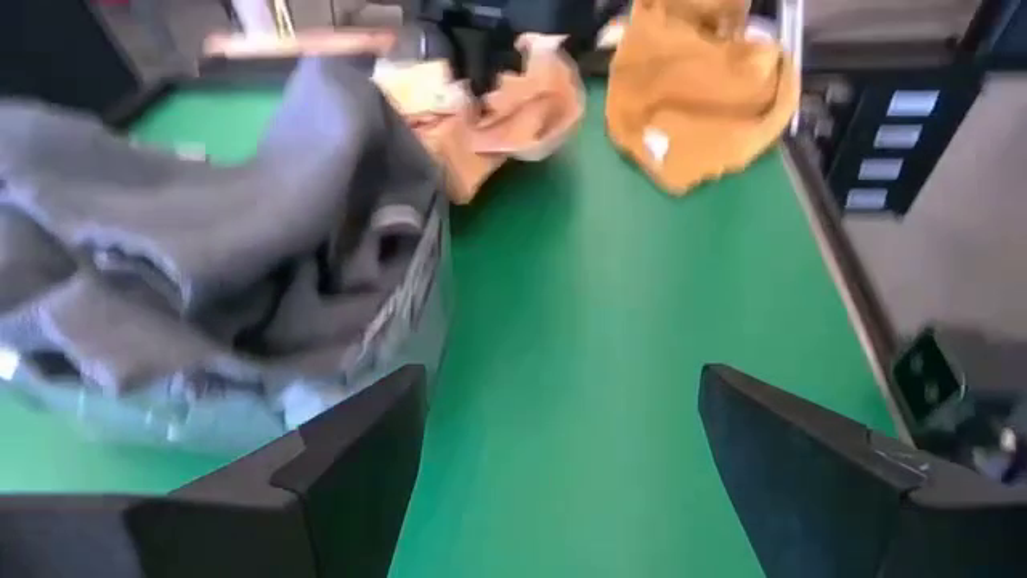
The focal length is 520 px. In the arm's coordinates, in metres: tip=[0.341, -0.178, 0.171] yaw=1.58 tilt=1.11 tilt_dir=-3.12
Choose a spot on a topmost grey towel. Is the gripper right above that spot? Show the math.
Topmost grey towel: at (190, 270)
Spot straight below the gripper: below the image
Gap right in the image ≈ -0.130 m
Gap up in the image ≈ 0.074 m
Image right, in the arm's axes = (cos(yaw), sin(yaw)) = (cos(1.58), sin(1.58)) = (-0.009, 1.000)
Image up, in the arm's axes = (-sin(yaw), cos(yaw)) = (-1.000, -0.009)
Move = gap right × image right + gap up × image up = -0.130 × (-0.009, 1.000) + 0.074 × (-1.000, -0.009) = (-0.073, -0.131) m
Target = tip + move = (0.341, -0.178) + (-0.073, -0.131) = (0.268, -0.309) m
Length of the move = √((-0.073)² + (-0.131)²) = 0.150 m
Lined up (within 0.02 m)? 0.150 ≥ 0.02, so no
